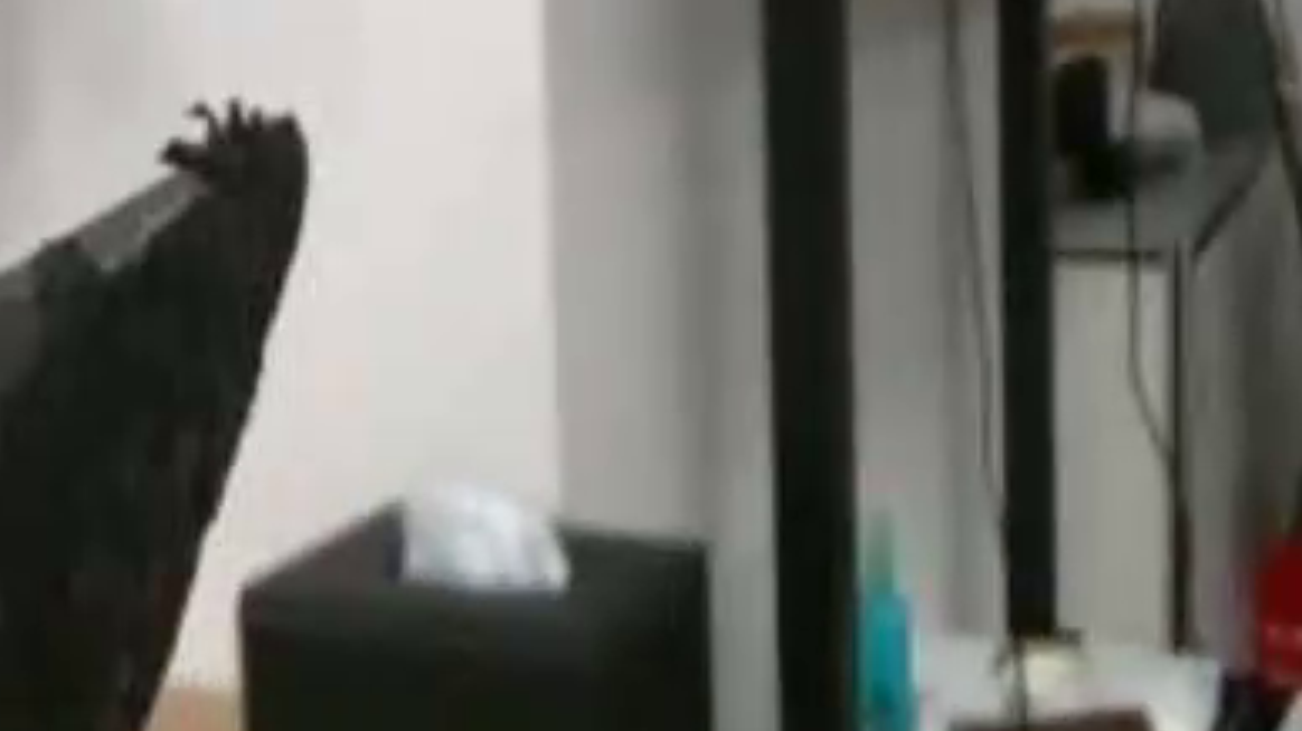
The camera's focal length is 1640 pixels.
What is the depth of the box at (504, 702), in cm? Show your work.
Real span ≈ 22.5 cm
Edge pixels: (242, 677), (709, 722)
Span in the image = √((709 - 242)² + (722 - 677)²) = 469 px
Distance = focal length · real span / span in the image = 1640 · 22.5 / 469 = 78.7 cm
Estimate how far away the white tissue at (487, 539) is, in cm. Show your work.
Real span ≈ 8.0 cm
Edge pixels: (404, 539), (558, 539)
Span in the image = 558 - 404 = 154 px
Distance = focal length · real span / span in the image = 1640 · 8.0 / 154 = 85.2 cm
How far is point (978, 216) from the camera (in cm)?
156.3
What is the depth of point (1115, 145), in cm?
208.2
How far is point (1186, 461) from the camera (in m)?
1.943
